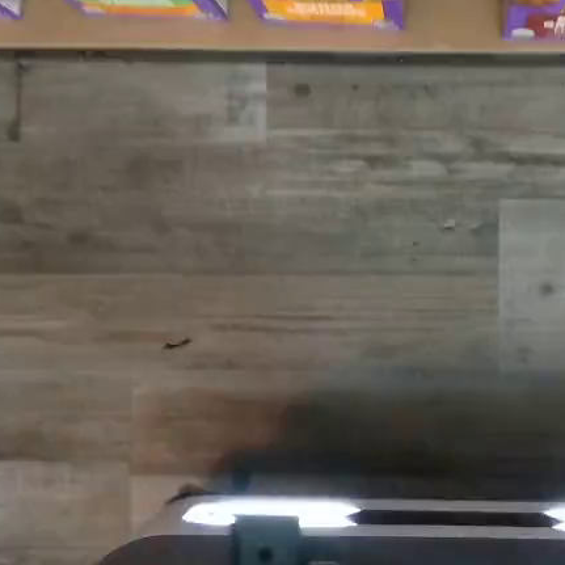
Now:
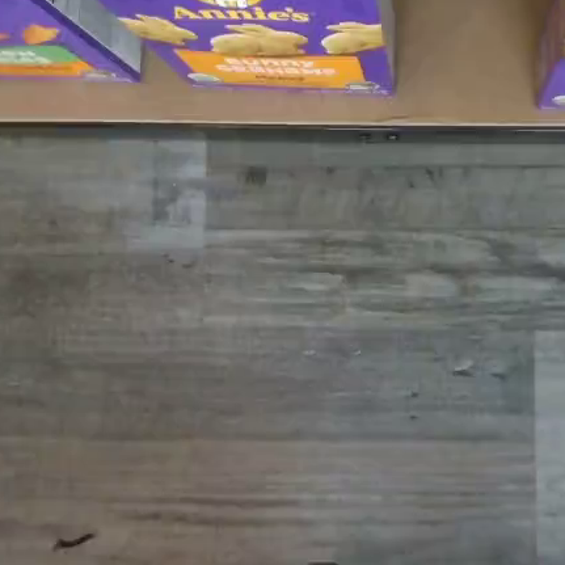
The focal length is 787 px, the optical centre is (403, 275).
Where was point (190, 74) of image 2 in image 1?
[265, 14]
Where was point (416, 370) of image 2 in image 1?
[416, 227]
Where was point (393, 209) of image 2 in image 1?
[400, 113]
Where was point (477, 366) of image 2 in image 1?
[459, 224]
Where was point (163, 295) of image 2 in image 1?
[237, 175]
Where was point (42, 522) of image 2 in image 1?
[155, 333]
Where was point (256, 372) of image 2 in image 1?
[304, 229]
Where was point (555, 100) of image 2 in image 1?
[513, 33]
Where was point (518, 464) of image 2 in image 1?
[486, 290]
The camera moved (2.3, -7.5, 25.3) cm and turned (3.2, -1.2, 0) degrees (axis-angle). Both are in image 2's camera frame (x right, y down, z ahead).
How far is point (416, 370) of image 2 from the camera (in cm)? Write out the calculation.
Match in image 1: (416, 227)
Lens distortion: small
With the camera's turn undone = (416, 227) rotated by (-3.2, 1.2, 0) degrees = (432, 271)
Parallax in y = 271 - 370 = -99 px
Pixels from centre = 271 - 275 = -4 px
Depth = (focal length · move down - pixels from centre · move ahead) / parallax = (787 · (-7.5) - (-4) · 25.3) / (-99) = (-5902.5 - (-101.2)) / (-99) = -5801.3 / (-99) = 58.6 cm
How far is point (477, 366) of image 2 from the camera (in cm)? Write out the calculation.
Match in image 1: (459, 224)
Lens distortion: small
With the camera's turn undone = (459, 224) rotated by (-3.2, 1.2, 0) degrees = (475, 268)
Parallax in y = 268 - 366 = -98 px
Pixels from centre = 268 - 275 = -7 px
Depth = (focal length · move down - pixels from centre · move ahead) / parallax = (787 · (-7.5) - (-7) · 25.3) / (-98) = (-5902.5 - (-177.1)) / (-98) = -5725.4 / (-98) = 58.4 cm
